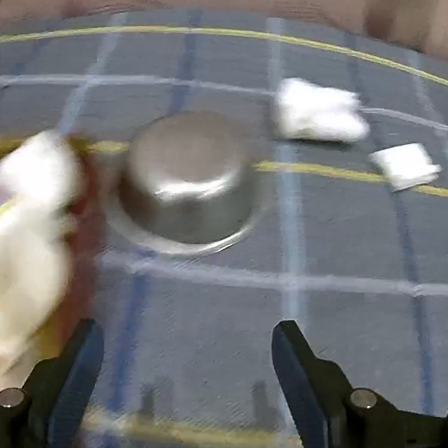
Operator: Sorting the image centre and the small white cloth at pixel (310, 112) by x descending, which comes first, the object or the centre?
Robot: the object
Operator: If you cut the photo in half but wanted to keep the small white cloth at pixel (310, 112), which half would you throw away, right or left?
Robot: left
